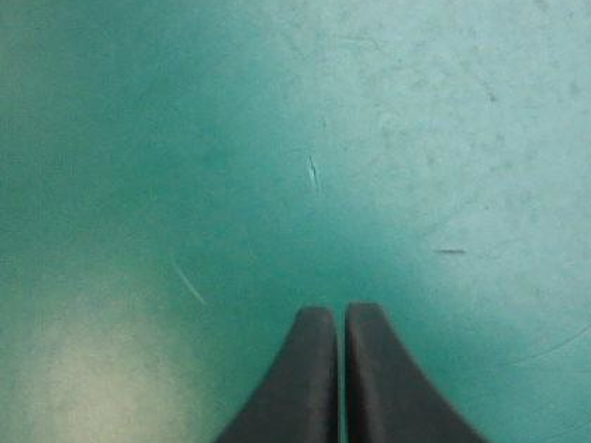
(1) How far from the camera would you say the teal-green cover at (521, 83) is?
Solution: 0.224 m
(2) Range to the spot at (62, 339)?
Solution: 0.234 m
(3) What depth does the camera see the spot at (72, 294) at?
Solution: 0.235 m
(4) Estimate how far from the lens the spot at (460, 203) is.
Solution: 0.224 m
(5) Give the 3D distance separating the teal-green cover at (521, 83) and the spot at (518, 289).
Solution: 0.067 m
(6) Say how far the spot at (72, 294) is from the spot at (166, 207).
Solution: 0.041 m
